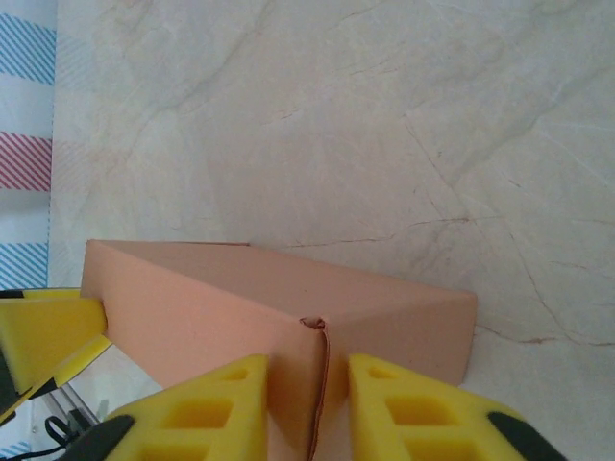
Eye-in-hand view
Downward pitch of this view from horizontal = 48°
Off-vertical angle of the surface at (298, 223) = 90°
